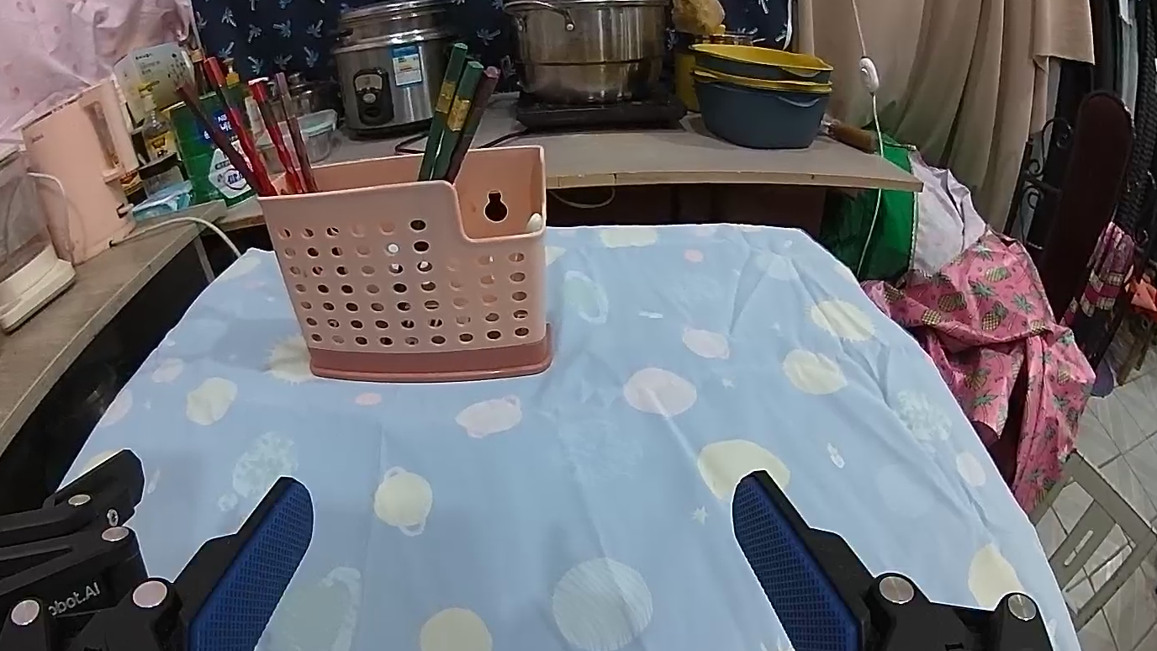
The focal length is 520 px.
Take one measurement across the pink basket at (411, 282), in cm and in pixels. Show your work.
Physical size ≈ 15.8 cm
Edges: (399, 155), (416, 380)
Size in pixels = √((416 - 399)² + (380 - 155)²) = 226 px
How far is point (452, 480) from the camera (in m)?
0.284
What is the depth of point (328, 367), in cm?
37.3
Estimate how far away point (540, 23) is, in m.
0.714
